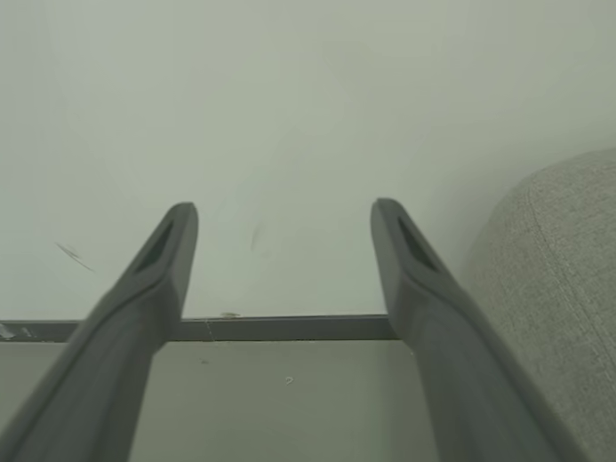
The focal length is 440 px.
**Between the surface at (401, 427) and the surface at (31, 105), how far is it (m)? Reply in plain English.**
distance from the surface at (31, 105) to the surface at (401, 427) is roughly 0.529 metres

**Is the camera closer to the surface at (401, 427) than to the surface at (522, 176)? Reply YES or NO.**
NO

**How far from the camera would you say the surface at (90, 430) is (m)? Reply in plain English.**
Relative to the camera, the surface at (90, 430) sits at a depth of 0.060 metres.

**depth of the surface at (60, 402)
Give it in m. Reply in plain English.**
The depth of the surface at (60, 402) is 0.061 metres.

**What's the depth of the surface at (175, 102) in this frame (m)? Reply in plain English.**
Relative to the camera, the surface at (175, 102) sits at a depth of 0.408 metres.

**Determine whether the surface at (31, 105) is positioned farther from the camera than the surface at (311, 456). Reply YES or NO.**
NO

